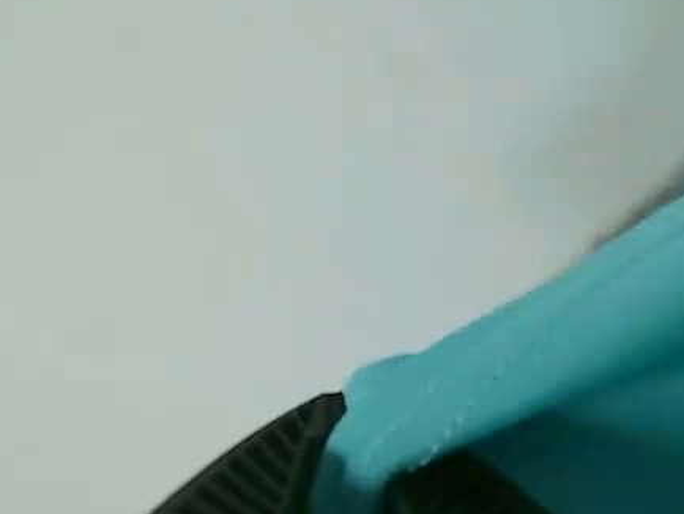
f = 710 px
(1) How far off is the point at (208, 51) from the point at (16, 324) (centimeters)?
Solution: 16.1cm
(2) Say which is nearer to the lens: the point at (208, 51) or the point at (158, 434).
Solution: The point at (208, 51)
(3) I'd like to know the distance between the point at (191, 292) and the point at (51, 301). (in centimeters)
Solution: 6.3cm
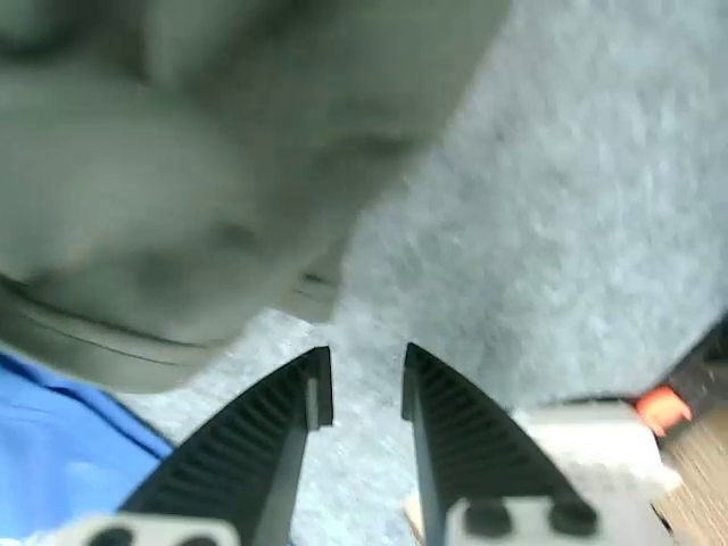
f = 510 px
(4) How far off is the point at (395, 164) from the point at (322, 529) (centimeters)?
Solution: 18.4cm
(5) Say which is nearer to the lens: the point at (89, 364) or the point at (322, 529).
Solution: The point at (89, 364)
(6) I'd like to know the distance between the point at (89, 364) and the point at (330, 172). (in centimeters)
Solution: 10.3cm
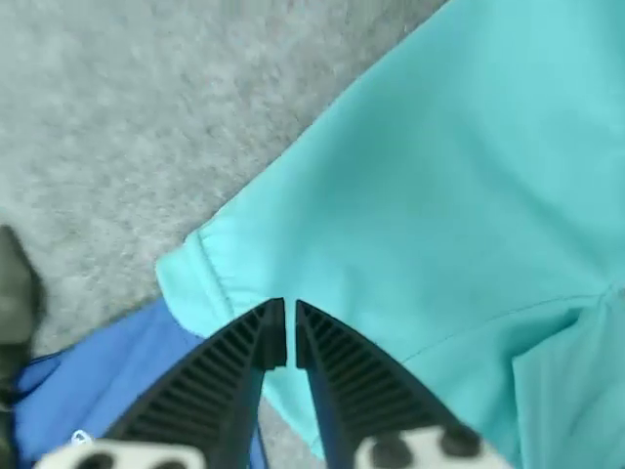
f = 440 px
(7) How far off is the point at (340, 159) from the point at (441, 43) (centimeters)?
Solution: 7.3cm
(8) Say which is nearer to the lens: the point at (441, 43) or the point at (67, 161).
Solution: The point at (441, 43)
(9) I'd like to know the distance between the point at (615, 67) and the point at (67, 161). (in centimeters)
Solution: 28.7cm
